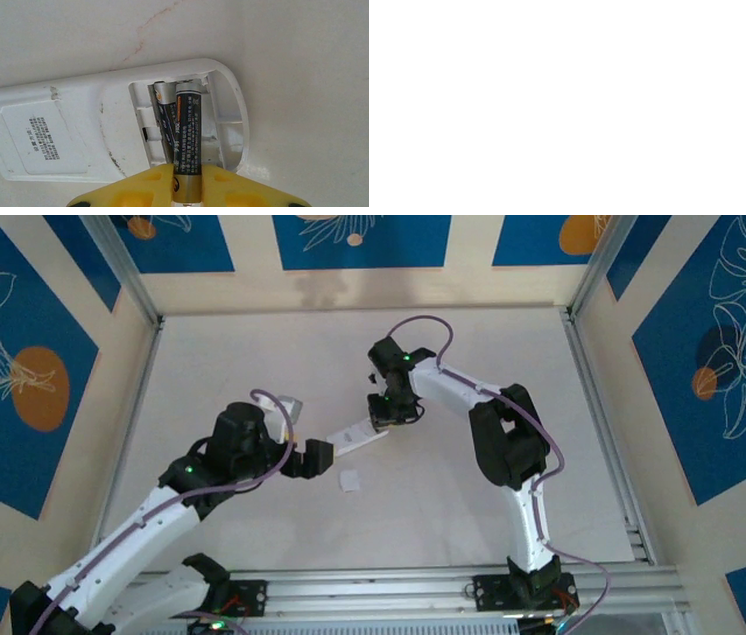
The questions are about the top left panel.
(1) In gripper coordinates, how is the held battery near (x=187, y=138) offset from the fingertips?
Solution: Left: 0.0 cm, up: 1.6 cm, forward: 0.2 cm.
